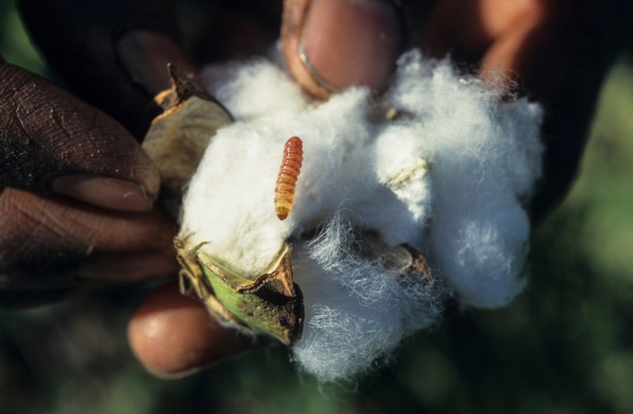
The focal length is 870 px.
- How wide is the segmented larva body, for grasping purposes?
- 0.1 inches
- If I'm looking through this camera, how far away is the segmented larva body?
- 4.9 inches
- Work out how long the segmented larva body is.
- 0.5 inches
